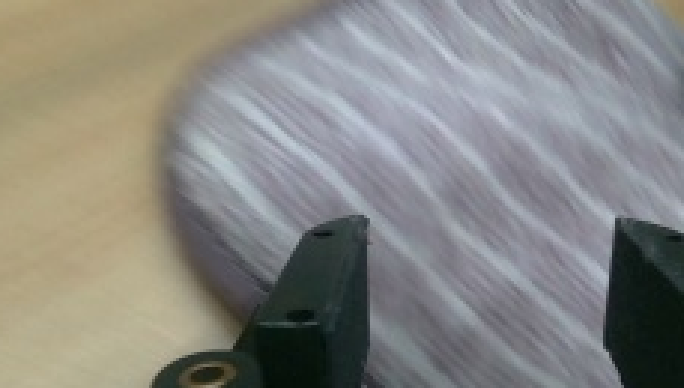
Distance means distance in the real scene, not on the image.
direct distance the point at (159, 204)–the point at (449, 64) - 9cm
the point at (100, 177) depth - 16cm
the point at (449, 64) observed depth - 19cm
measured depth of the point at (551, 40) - 20cm
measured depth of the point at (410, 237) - 15cm
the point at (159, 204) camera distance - 15cm
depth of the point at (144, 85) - 18cm
